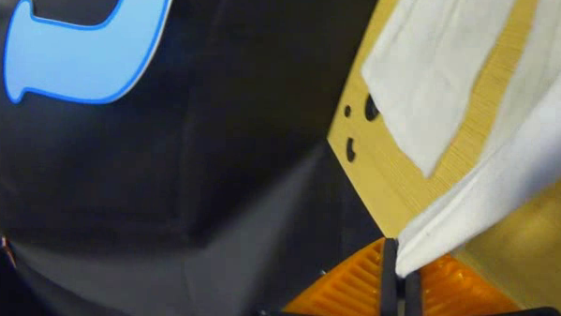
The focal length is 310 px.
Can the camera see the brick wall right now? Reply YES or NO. NO
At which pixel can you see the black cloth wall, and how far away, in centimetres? column 256, row 43, 43.6 cm
